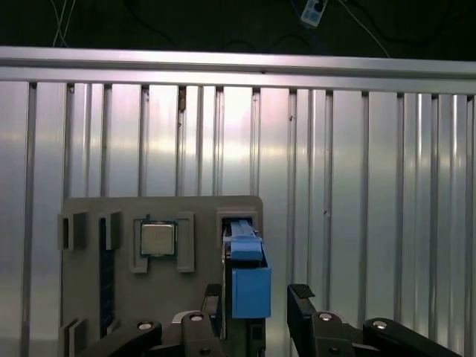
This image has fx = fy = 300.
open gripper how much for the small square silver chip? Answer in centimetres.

To grasp the small square silver chip, the gripper must open about 3.3 cm.

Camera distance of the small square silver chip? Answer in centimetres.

The scene depth at the small square silver chip is 29.2 cm.

